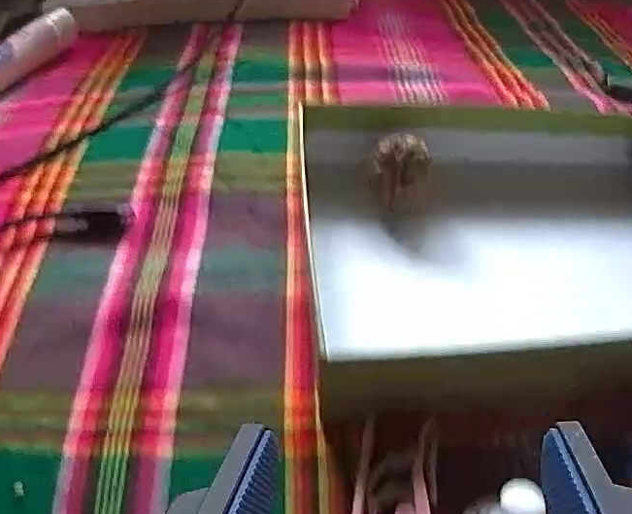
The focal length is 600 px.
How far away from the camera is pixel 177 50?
1.318 feet

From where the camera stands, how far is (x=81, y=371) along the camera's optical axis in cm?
20.5

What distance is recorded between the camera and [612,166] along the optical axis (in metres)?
0.295

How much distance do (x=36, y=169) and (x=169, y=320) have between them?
138mm

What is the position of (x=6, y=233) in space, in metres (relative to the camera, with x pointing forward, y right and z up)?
(0.259, -0.149, 0.012)

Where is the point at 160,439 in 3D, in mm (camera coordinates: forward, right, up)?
(185, -52, -58)

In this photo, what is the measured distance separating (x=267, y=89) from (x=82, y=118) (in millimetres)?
113

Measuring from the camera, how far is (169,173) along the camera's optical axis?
0.289 metres

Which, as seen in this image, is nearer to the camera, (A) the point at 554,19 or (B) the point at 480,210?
(B) the point at 480,210

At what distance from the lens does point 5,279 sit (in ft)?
0.782

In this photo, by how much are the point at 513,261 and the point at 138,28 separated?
34.8cm

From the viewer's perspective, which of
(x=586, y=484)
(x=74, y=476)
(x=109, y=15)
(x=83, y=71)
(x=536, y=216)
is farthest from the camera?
(x=109, y=15)

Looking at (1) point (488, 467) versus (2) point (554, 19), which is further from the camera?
(2) point (554, 19)

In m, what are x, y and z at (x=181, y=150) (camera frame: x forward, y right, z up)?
(0.304, -0.071, 0.055)

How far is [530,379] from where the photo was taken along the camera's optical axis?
17.7 cm

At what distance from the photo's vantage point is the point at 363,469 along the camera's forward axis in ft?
0.524

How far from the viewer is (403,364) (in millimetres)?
166

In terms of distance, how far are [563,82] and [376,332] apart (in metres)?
0.269

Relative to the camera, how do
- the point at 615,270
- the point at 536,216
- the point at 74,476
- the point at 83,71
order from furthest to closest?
the point at 83,71, the point at 536,216, the point at 615,270, the point at 74,476

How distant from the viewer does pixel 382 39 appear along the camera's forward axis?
1.363 ft

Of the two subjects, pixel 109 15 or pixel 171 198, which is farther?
pixel 109 15

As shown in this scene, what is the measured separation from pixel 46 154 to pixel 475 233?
225 mm

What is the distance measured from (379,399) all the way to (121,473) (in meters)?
0.086
